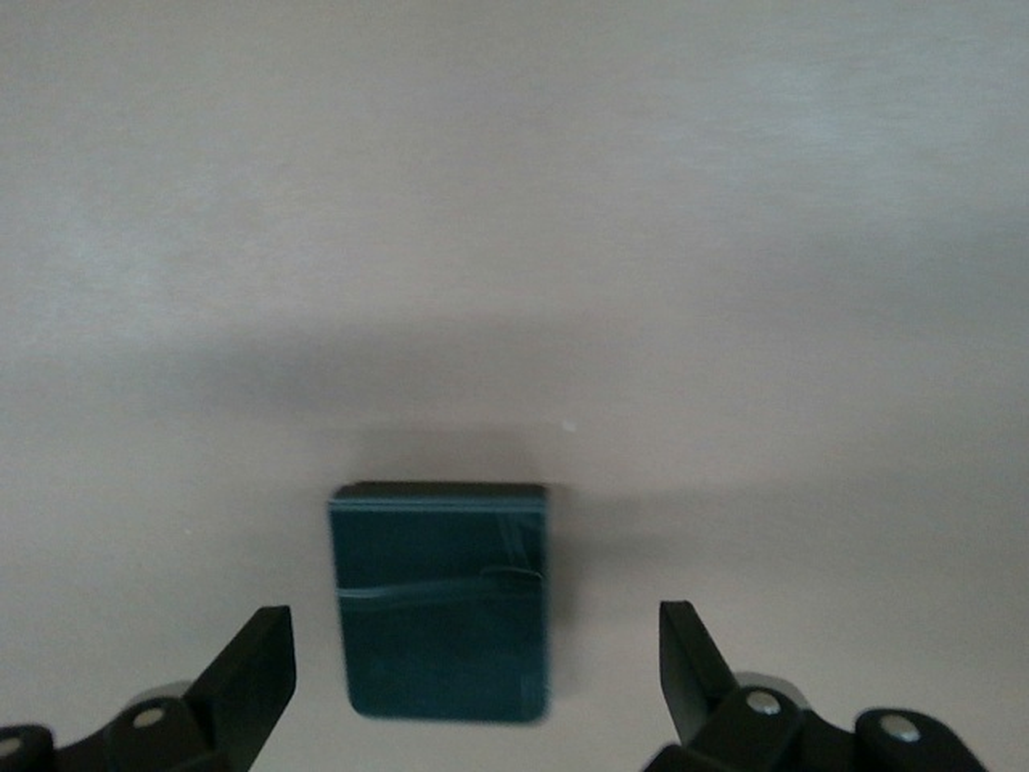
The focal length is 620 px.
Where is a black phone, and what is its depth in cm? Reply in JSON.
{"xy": [442, 603], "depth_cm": 20.2}
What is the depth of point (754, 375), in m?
0.19
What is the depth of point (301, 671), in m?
0.23
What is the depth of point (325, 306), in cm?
20.2
